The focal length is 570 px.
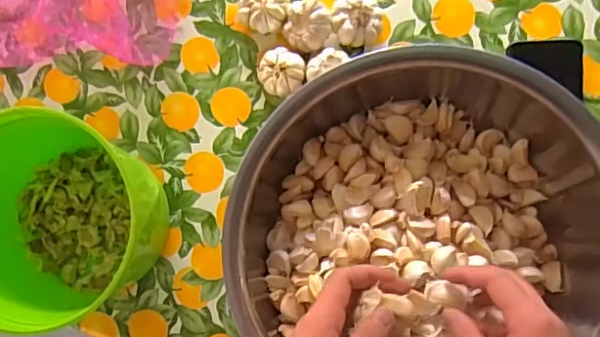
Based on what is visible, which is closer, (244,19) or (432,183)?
(432,183)

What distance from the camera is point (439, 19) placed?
26.24 inches

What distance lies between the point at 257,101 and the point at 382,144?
16.5cm

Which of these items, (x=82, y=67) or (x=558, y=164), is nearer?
(x=558, y=164)

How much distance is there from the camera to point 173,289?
2.184 feet

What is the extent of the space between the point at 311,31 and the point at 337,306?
33.1 centimetres

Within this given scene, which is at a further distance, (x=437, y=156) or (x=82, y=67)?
(x=82, y=67)

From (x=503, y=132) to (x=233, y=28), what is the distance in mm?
333

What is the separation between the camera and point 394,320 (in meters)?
0.45

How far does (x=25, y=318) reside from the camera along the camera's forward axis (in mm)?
595

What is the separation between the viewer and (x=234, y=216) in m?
0.55

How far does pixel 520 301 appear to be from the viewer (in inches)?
16.71

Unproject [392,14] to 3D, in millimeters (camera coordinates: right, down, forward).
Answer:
(107, -179, 673)

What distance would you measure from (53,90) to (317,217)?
36.8 cm

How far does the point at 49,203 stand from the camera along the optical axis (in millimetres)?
656

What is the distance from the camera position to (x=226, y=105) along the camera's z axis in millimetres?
680

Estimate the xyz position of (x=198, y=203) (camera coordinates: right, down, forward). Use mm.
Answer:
(-121, 42, 672)

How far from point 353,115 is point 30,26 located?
410 millimetres

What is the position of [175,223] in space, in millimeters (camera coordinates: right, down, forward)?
(-149, 65, 671)

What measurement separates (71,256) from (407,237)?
1.290 ft

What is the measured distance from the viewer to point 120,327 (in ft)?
2.19
